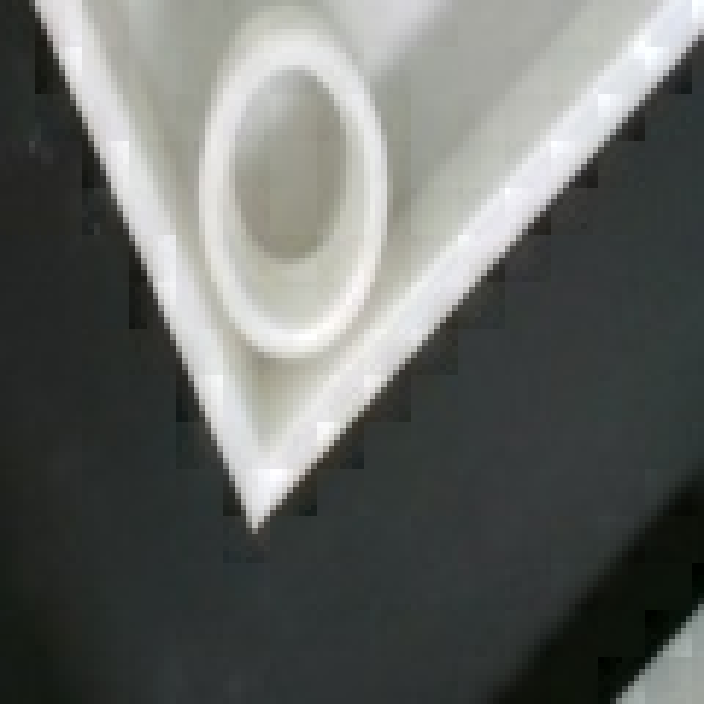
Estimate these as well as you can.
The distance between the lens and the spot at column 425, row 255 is 16.4 cm.
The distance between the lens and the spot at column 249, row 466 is 16.3 cm.
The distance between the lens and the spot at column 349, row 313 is 16.1 cm.
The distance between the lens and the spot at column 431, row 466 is 19.8 cm.
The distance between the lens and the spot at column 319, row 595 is 20.1 cm.
